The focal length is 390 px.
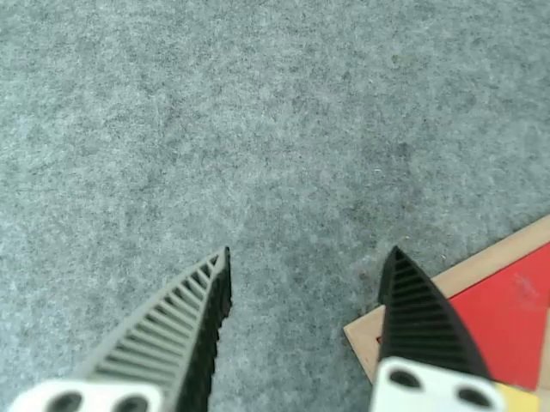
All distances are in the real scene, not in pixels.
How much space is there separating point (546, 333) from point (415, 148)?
0.338 feet

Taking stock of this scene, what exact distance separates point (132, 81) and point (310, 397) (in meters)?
0.180

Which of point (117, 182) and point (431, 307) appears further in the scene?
point (117, 182)

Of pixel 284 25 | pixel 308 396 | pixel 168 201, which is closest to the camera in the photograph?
pixel 308 396

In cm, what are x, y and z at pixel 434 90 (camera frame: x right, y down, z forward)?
(8.8, -6.3, 21.2)

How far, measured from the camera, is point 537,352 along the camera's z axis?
0.553ft

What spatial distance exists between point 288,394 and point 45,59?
0.691 ft

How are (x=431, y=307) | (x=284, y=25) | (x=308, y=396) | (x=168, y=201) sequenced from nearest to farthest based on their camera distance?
(x=431, y=307) → (x=308, y=396) → (x=168, y=201) → (x=284, y=25)

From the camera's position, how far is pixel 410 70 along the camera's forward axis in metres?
0.215

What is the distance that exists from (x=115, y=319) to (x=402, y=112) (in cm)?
17.7

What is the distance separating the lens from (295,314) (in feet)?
0.587

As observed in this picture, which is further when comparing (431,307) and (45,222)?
(45,222)

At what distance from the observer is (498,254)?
0.184 metres

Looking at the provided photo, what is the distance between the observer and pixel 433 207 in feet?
0.638

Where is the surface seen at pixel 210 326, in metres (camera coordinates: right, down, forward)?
(-0.015, 0.029, 0.095)

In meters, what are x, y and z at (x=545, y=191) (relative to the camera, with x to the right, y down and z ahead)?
(0.138, -0.007, 0.198)

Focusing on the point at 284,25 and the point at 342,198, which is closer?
the point at 342,198

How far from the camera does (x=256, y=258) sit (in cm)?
18.5

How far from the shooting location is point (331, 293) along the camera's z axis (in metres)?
0.182

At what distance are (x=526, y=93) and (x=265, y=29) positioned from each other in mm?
148

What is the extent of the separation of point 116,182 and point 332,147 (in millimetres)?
110

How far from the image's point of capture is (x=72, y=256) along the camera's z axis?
183 mm

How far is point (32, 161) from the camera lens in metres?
0.194
